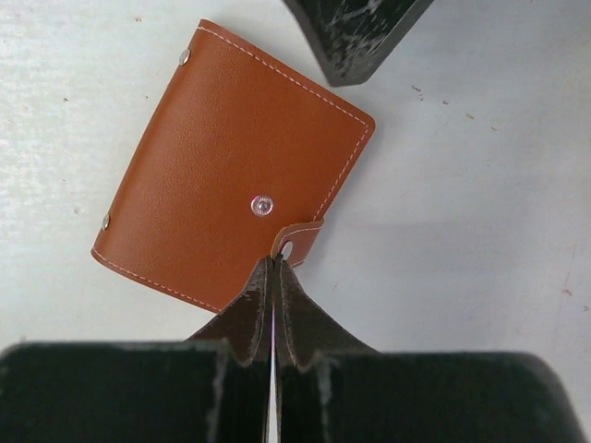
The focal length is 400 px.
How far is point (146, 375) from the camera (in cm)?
3.1
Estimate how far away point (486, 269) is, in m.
0.216
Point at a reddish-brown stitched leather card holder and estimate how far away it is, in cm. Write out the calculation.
Position in the image: (253, 140)
Opposite edges: (169, 294), (290, 69)
Apparent size = sqrt((290 - 169)^2 + (294 - 69)^2) = 255 px
True size: about 10.2 cm
Depth = focal length * true size / apparent size = 400 * 10.2 / 255 = 16.0 cm
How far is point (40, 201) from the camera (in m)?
0.166
